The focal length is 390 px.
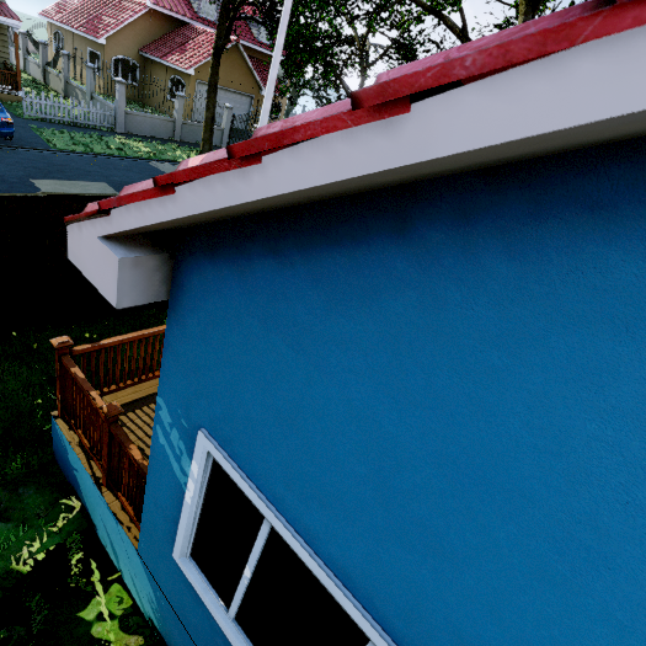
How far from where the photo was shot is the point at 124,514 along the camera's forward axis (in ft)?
12.5

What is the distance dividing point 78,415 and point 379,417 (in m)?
3.91

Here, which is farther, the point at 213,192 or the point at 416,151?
the point at 213,192

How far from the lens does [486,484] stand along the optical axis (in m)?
1.27

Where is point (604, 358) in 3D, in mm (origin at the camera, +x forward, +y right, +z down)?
(1001, 702, 89)

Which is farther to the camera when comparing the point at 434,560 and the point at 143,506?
the point at 143,506

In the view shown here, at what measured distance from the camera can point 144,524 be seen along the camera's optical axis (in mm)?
3320

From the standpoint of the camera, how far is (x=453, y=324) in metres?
1.23

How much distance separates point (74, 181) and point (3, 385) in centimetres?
1046

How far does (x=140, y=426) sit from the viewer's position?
15.4 ft

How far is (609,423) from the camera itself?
103 cm

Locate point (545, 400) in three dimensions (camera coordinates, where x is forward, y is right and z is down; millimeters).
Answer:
(1109, 616, 214)

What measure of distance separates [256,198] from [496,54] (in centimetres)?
73

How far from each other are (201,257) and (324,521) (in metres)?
1.40

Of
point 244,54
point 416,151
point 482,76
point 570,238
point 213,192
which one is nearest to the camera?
point 416,151

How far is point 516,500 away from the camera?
122cm

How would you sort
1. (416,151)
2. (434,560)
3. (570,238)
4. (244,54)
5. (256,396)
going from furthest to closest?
(244,54) > (256,396) > (434,560) > (570,238) > (416,151)

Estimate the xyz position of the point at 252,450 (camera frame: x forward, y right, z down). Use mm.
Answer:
(2063, -371, 671)

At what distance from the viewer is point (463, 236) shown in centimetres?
115

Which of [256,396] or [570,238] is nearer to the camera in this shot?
[570,238]

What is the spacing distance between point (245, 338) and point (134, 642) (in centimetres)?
391

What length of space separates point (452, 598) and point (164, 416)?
198 centimetres

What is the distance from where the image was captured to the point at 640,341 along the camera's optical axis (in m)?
0.95
